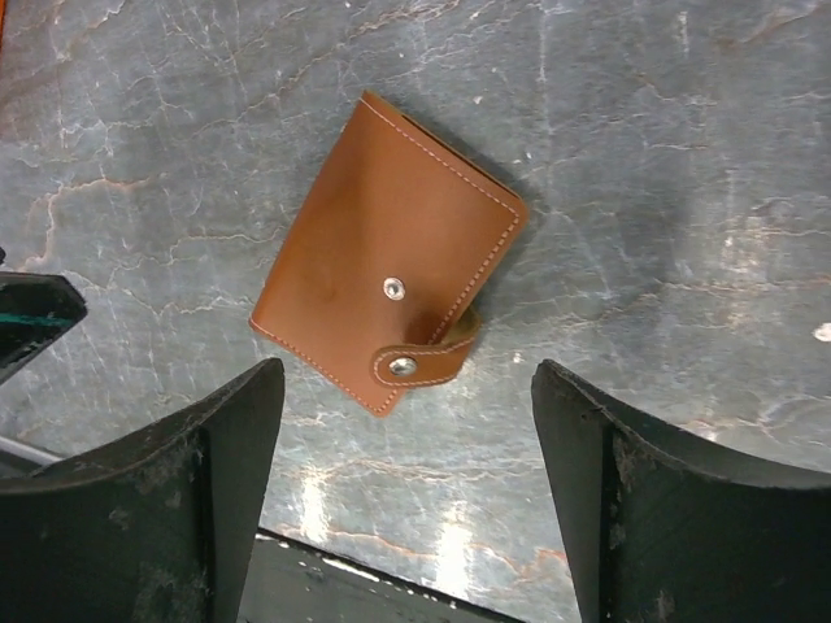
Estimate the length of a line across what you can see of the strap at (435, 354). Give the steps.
Physical size ~ 4.0 cm
Opposite edges: (379, 381), (475, 336)
Apparent size = sqrt((475 - 379)**2 + (381 - 336)**2) = 106 px
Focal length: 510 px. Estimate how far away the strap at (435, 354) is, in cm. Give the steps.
Depth = focal length * physical size / apparent size = 510 * 4.0 / 106 = 19.2 cm
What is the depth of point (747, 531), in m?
0.06
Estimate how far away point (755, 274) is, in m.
0.16
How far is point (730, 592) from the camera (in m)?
0.06
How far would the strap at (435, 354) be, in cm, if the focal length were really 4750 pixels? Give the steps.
Depth = focal length * physical size / apparent size = 4750 * 4.0 / 106 = 179.2 cm
